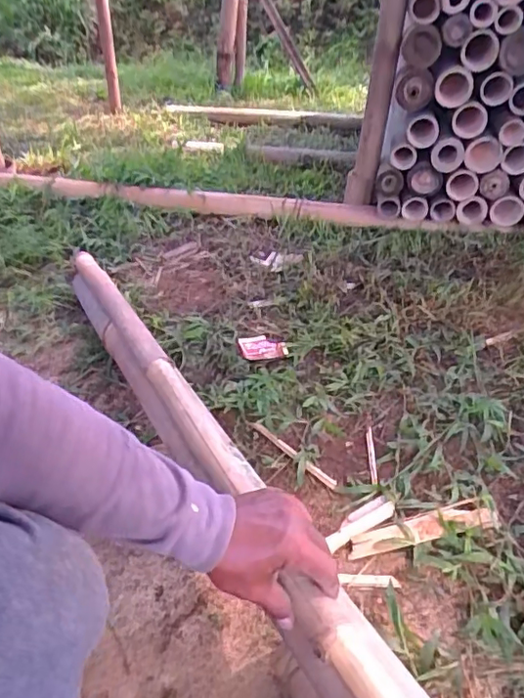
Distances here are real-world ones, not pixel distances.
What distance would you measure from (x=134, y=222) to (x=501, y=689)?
1.320 meters

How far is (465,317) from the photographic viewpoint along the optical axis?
45.92 inches

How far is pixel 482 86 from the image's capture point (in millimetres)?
1340

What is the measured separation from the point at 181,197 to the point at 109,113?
136.5 centimetres

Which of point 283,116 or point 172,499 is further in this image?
point 283,116

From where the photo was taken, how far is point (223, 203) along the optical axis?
1.554 meters

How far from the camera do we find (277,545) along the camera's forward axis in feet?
1.478

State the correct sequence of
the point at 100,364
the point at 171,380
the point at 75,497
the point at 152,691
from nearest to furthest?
the point at 75,497 → the point at 152,691 → the point at 171,380 → the point at 100,364

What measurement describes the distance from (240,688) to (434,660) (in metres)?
0.216

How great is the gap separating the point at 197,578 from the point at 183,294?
0.696 meters

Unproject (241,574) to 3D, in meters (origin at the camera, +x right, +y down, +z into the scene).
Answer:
(-0.016, 0.185, 0.452)

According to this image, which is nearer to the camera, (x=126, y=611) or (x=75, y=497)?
(x=75, y=497)

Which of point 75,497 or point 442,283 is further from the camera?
point 442,283

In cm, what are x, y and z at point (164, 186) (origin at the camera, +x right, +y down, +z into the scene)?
(-29.2, -48.8, 164.7)

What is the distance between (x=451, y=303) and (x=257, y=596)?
90.1 cm

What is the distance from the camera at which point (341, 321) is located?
3.724 feet

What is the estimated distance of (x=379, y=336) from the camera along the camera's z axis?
1.084 m

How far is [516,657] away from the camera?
63.8 centimetres

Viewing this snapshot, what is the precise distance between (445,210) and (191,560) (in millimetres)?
1291

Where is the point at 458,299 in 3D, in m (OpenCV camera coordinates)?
(0.436, -0.109, 1.213)

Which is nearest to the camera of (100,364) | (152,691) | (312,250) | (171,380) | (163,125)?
(152,691)

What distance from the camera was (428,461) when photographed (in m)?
0.855

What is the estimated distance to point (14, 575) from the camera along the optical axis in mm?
313
